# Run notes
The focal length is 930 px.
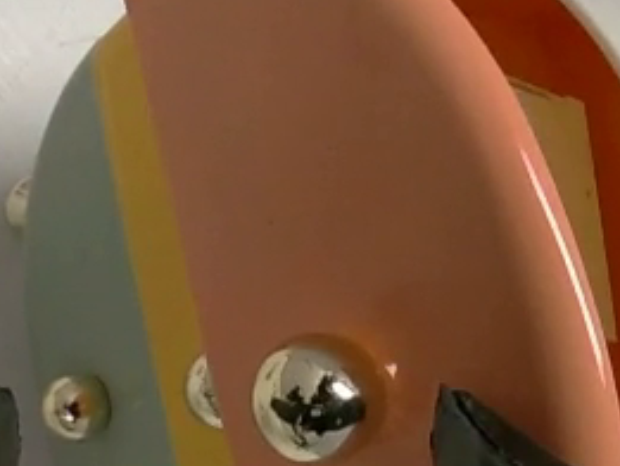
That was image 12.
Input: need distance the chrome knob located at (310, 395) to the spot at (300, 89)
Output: 2.1 in
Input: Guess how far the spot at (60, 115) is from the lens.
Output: 11.9 in
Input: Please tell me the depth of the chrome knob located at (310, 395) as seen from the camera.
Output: 6.1 in
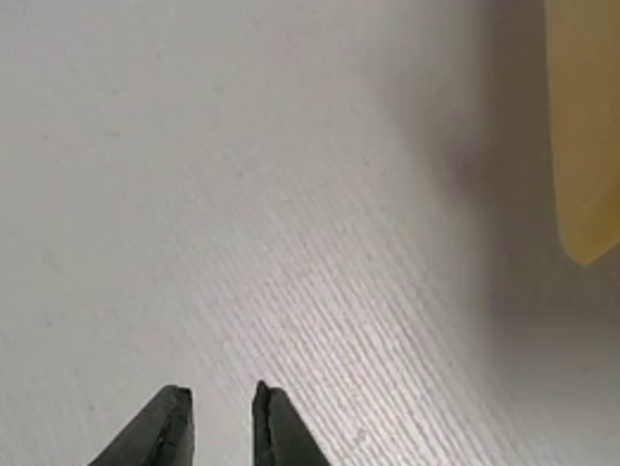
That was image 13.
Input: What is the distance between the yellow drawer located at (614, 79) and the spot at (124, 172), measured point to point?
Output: 8.3 in
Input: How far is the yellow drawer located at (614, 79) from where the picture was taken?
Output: 9.2 in
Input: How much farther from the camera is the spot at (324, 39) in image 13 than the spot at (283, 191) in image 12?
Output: 9.5 in
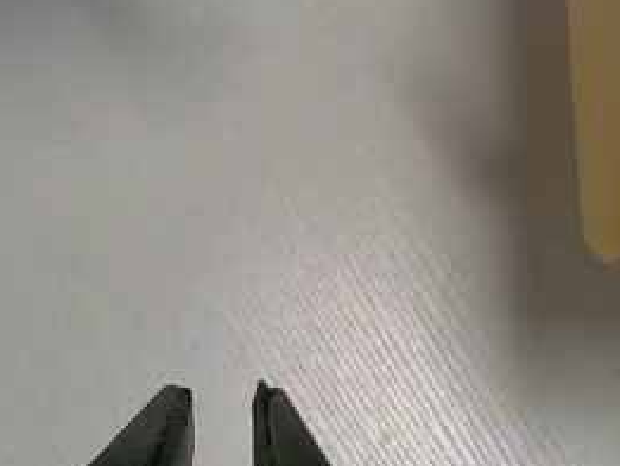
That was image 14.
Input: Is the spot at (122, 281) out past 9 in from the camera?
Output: Yes
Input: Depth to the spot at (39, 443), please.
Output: 13.3 in
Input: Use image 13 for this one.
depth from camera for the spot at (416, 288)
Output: 14.4 in
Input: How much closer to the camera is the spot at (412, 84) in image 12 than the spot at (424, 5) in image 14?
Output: 10.3 in
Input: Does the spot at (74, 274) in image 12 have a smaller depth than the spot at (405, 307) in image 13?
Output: Yes
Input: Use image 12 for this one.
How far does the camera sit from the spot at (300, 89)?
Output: 6.4 in
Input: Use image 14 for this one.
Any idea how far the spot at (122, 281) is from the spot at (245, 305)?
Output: 2.0 in
